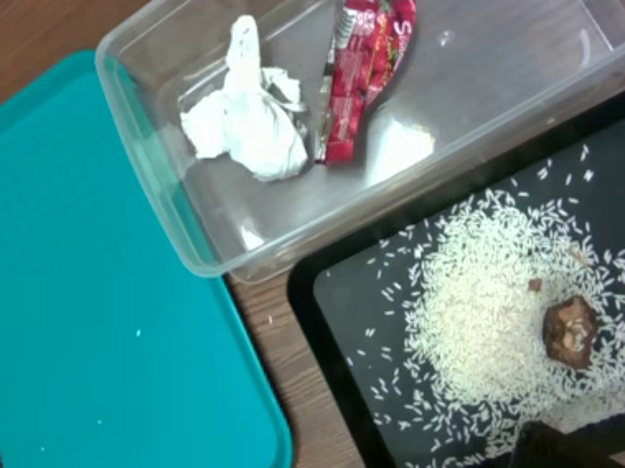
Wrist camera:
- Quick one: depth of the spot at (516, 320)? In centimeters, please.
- 37.3 cm
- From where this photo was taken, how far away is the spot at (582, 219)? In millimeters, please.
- 371 mm
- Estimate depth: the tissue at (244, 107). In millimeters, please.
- 391 mm
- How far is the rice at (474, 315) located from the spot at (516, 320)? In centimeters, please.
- 2.7 cm
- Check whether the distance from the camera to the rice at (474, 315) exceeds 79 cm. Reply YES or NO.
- NO
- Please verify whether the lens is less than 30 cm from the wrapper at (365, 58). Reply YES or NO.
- NO
